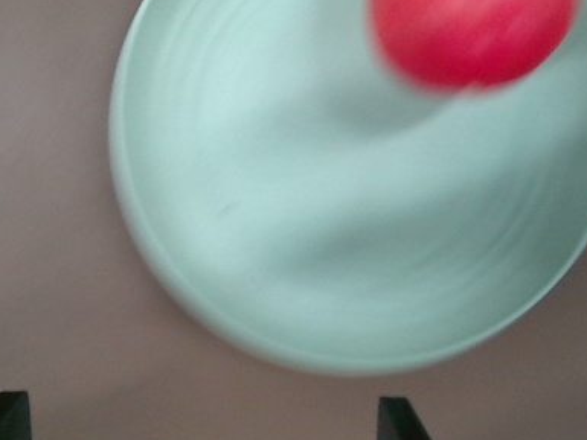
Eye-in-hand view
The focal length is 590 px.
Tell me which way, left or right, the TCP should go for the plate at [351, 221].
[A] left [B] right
[B] right
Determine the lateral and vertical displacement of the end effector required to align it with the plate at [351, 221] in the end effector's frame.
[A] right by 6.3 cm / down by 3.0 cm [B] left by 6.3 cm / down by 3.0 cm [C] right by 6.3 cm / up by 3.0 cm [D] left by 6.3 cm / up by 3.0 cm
[C] right by 6.3 cm / up by 3.0 cm
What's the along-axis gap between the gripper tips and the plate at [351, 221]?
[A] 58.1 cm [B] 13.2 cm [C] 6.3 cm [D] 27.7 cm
[B] 13.2 cm
